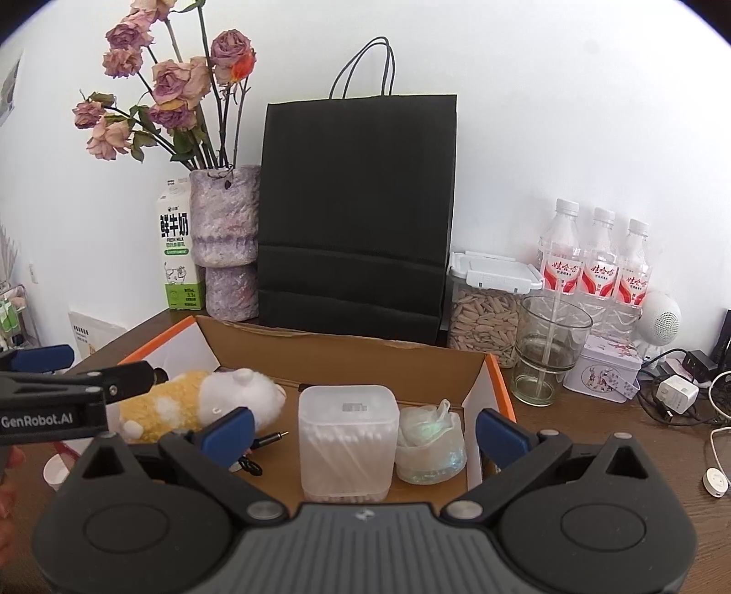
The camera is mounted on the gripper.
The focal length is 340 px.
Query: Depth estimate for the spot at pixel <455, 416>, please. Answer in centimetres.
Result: 24.4 cm
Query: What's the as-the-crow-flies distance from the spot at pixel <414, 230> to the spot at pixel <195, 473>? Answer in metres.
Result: 0.354 m
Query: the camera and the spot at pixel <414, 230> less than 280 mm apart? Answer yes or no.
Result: no
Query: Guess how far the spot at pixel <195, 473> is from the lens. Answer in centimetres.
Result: 6.5 cm
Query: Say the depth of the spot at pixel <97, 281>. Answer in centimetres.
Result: 76.9 cm
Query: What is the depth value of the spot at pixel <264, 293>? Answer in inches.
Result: 18.4 in
